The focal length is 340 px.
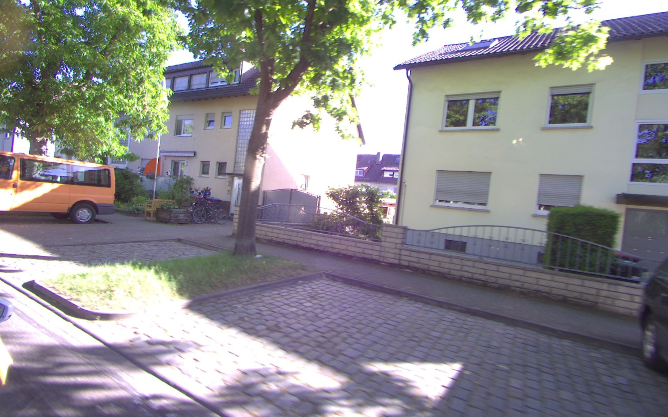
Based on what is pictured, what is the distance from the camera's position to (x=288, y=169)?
19.6 meters

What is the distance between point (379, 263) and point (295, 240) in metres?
2.83

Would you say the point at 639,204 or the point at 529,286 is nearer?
the point at 529,286

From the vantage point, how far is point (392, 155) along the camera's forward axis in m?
62.1

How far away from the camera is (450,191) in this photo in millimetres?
12990

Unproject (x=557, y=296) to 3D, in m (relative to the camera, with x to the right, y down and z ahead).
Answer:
(4.49, 1.53, 6.93)

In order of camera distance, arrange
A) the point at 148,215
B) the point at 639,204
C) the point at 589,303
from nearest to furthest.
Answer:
the point at 589,303, the point at 639,204, the point at 148,215

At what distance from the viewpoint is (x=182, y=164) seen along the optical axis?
21885 millimetres

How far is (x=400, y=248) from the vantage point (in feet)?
28.5

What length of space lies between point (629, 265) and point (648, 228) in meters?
4.65

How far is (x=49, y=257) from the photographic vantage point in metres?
6.68

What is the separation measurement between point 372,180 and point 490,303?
52.4m

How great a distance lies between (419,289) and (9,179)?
1170cm

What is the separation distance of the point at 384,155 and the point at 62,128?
54.3 metres

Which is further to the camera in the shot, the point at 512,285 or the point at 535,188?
the point at 535,188

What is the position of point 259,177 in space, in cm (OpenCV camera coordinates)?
(-160, -81, 717)

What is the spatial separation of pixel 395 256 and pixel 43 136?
13.2 m

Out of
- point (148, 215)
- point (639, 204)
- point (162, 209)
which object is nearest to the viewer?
point (639, 204)

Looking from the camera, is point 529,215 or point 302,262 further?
point 529,215

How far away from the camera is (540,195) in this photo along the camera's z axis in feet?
37.6

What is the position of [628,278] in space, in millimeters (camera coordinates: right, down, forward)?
(5464, 1098, 6411)

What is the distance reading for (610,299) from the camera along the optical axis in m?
6.50

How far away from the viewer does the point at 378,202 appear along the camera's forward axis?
14.7 m
